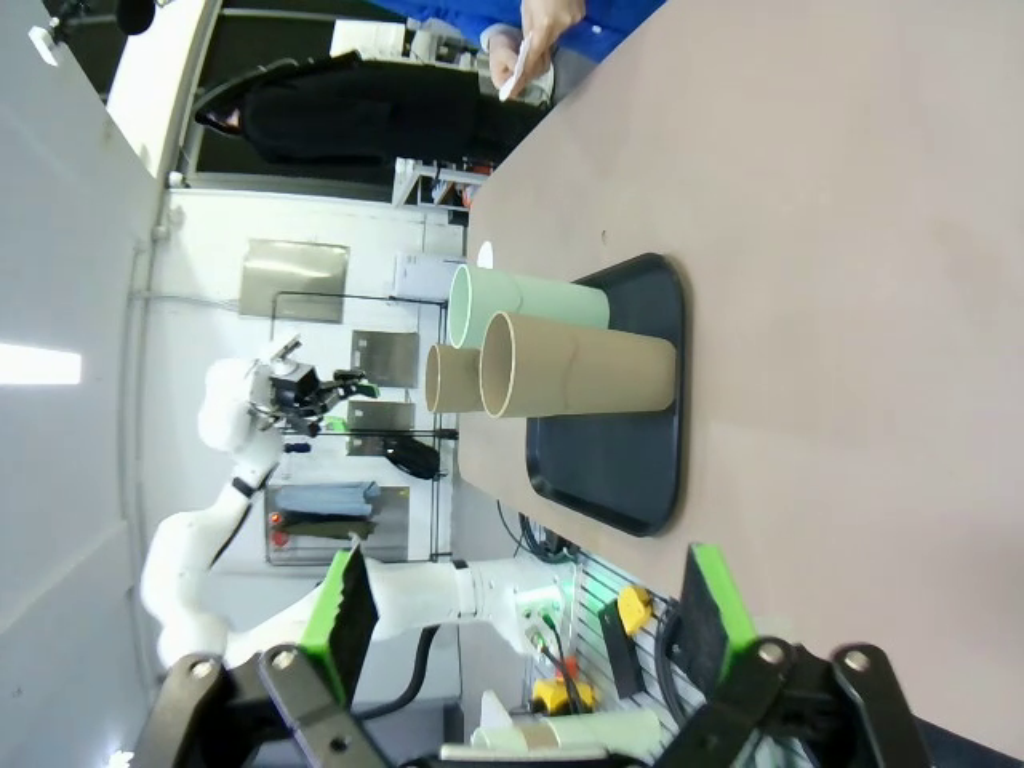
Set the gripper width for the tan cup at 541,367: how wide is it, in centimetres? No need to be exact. 7 cm
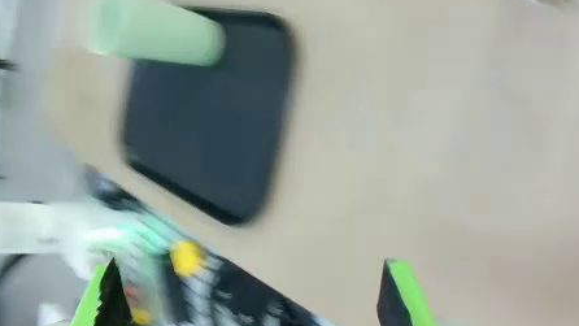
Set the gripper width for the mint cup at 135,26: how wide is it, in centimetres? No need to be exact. 7 cm
